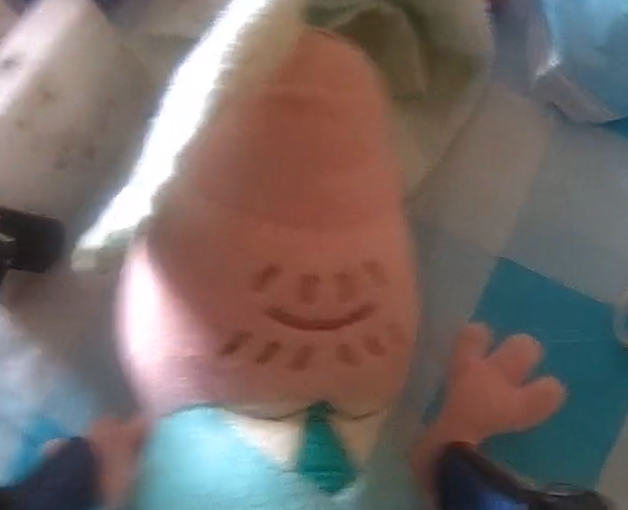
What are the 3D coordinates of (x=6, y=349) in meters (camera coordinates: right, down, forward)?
(-0.107, 0.032, 0.217)

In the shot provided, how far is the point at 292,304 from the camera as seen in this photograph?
12.1cm

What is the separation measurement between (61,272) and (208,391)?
0.419 ft

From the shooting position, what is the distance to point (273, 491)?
10.2 cm

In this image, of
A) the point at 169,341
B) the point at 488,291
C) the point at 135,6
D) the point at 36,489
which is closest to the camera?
the point at 36,489

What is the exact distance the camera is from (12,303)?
8.77 inches

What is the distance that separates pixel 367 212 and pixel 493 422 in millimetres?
80

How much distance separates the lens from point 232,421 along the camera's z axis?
0.113 m

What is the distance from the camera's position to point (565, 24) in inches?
7.11

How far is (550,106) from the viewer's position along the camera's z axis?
0.208 m

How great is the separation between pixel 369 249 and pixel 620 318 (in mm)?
96

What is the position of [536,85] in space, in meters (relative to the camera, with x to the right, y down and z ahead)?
(0.071, -0.054, 0.202)

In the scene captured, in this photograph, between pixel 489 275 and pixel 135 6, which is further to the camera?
pixel 135 6

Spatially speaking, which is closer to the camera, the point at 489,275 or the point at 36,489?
the point at 36,489

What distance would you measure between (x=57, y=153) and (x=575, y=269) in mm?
162

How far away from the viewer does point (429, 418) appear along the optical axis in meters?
0.183

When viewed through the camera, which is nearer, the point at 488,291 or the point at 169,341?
the point at 169,341

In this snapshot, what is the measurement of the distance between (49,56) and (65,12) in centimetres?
1.7

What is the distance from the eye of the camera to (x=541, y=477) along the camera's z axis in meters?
0.171

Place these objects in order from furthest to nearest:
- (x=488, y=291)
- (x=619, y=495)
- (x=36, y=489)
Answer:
1. (x=488, y=291)
2. (x=619, y=495)
3. (x=36, y=489)

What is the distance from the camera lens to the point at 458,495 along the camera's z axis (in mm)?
113

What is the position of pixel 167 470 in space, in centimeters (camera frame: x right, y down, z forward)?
(-2.4, 3.6, 10.8)
